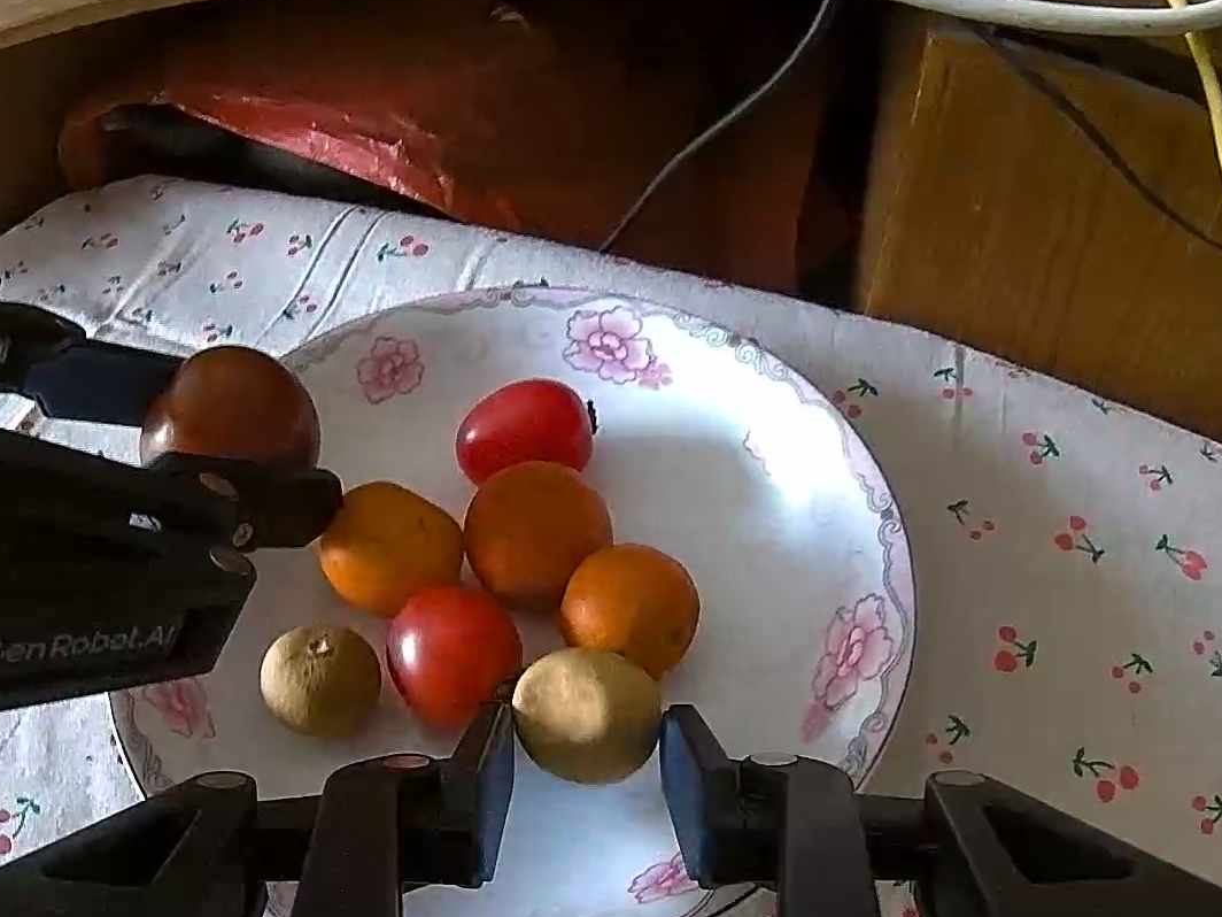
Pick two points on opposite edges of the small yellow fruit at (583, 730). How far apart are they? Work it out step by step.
Physical size ~ 2.3 cm
Edges: (577, 783), (594, 651)
Size in the image = sqrt((594 - 577)**2 + (783 - 651)**2) = 133 px
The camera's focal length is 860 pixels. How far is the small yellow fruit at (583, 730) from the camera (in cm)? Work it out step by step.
Distance = focal length * physical size / size in the image = 860 * 2.3 / 133 = 14.9 cm
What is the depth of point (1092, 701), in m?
0.187
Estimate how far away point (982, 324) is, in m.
0.253
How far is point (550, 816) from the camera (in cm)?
17.2
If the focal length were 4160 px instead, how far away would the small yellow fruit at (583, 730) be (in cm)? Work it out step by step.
Distance = focal length * physical size / size in the image = 4160 * 2.3 / 133 = 71.9 cm
